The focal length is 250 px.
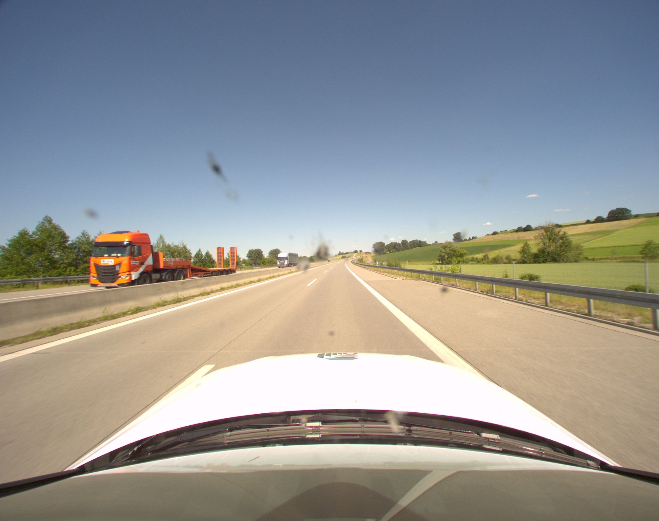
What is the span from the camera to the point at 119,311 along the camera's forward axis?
292 inches

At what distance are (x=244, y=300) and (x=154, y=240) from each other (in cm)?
1252

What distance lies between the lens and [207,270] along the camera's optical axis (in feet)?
85.7

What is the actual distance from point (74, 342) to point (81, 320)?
192cm

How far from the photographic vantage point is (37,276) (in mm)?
19615

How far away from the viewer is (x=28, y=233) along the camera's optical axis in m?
20.3

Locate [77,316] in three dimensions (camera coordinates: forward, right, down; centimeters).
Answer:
(629, -654, 145)

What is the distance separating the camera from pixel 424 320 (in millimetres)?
6200

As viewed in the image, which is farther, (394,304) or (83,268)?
(83,268)

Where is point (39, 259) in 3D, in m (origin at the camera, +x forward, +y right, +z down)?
(20.22, -24.20, 0.02)

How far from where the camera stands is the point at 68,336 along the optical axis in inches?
206

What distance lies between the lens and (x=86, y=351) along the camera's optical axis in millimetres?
4373

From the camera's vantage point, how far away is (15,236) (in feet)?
65.5

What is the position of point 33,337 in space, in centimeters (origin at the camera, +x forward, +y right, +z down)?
(512, -625, 162)

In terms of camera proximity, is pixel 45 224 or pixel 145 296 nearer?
pixel 145 296

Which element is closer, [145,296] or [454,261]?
[145,296]

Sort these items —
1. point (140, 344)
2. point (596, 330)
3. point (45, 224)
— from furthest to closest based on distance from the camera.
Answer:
point (45, 224) > point (596, 330) > point (140, 344)

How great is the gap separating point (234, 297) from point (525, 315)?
1045 cm

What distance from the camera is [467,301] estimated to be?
8.86 metres

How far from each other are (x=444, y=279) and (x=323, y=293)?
1008 centimetres

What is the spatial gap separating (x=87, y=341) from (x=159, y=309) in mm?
3369

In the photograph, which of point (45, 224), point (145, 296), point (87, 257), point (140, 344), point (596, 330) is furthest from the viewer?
point (87, 257)

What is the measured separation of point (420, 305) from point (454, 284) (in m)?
6.98
